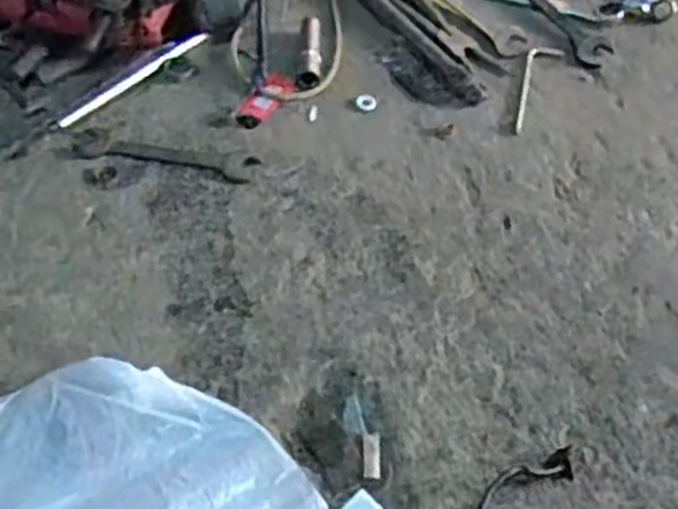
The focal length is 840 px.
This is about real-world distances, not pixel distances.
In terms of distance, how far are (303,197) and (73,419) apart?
10.31 inches

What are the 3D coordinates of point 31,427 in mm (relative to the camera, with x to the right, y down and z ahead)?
(-202, 114, 549)

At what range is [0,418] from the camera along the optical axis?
552 millimetres

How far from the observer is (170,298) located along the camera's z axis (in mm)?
646

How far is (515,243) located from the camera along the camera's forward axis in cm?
69.4

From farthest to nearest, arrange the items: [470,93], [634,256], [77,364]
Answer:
[470,93] > [634,256] > [77,364]

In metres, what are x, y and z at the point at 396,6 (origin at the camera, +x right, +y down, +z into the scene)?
(0.057, -0.244, 0.825)

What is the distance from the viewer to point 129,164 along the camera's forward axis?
71.4 cm

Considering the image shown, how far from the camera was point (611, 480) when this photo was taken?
1.922 feet

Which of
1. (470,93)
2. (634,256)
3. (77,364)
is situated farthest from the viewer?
(470,93)

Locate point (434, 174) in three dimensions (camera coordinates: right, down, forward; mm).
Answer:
(83, -70, 731)

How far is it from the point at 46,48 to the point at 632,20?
57.1 cm

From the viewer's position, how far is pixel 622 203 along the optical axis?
72.3cm

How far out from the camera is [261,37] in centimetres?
76.8

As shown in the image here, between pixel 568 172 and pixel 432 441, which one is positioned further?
pixel 568 172

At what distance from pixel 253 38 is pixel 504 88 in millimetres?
241

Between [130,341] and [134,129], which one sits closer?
[130,341]

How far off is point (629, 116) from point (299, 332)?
380 mm

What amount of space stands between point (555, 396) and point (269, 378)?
210mm

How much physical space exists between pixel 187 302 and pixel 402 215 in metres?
0.192

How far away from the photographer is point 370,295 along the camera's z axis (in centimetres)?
65.8

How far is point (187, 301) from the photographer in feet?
2.119

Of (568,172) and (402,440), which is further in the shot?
(568,172)
